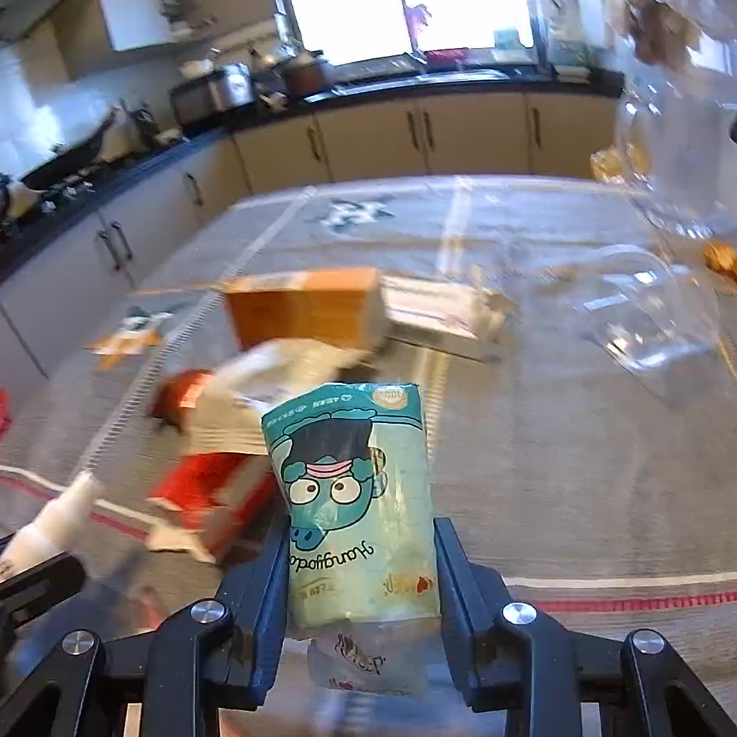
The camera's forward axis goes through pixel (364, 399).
Q: Provide the 3D position vector of the bottle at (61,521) in the camera's frame, axes x right, y down, z forward, in centimetres.
A: (-12.9, 4.7, 15.5)
